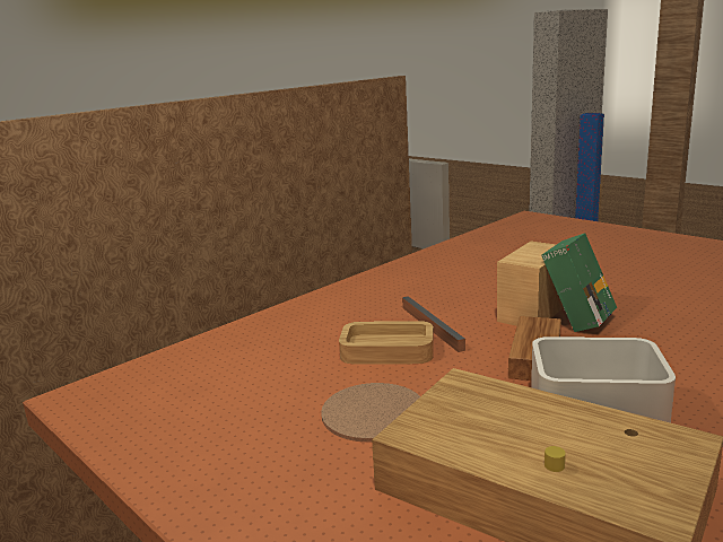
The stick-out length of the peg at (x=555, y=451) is 0.4 inches.
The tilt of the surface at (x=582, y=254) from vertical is 26 degrees.
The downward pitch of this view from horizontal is 19 degrees.
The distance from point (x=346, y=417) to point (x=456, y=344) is 6.8 inches.
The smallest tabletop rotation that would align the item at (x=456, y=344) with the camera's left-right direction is 69 degrees.
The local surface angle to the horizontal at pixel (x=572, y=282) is 90 degrees.
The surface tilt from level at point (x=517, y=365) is 90 degrees.
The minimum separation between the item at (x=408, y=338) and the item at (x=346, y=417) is 1.9 inches.
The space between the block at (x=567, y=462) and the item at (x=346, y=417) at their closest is 0.6 inches.
